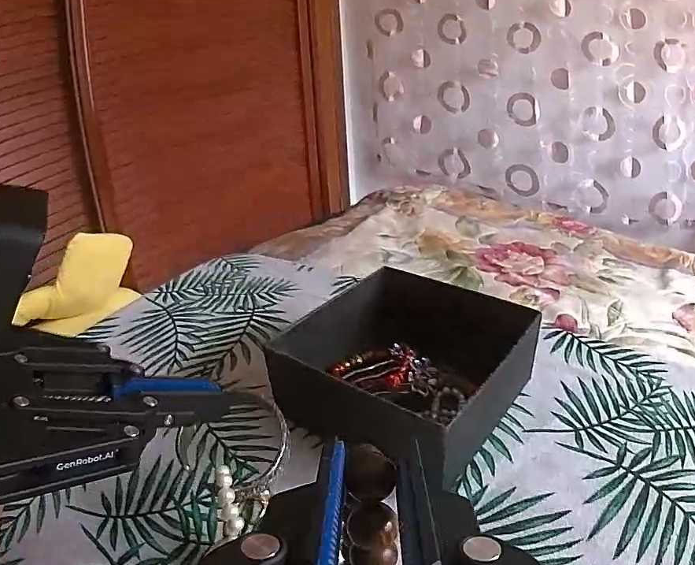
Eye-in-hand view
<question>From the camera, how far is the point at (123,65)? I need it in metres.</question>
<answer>0.859 m</answer>
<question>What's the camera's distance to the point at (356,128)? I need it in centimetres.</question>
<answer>240.3 cm</answer>
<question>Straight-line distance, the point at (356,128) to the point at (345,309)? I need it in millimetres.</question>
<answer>2217 mm</answer>
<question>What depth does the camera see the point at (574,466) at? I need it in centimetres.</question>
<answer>24.5 cm</answer>
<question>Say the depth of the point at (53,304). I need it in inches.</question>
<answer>24.2 in</answer>
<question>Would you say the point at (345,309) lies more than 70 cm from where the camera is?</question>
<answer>no</answer>
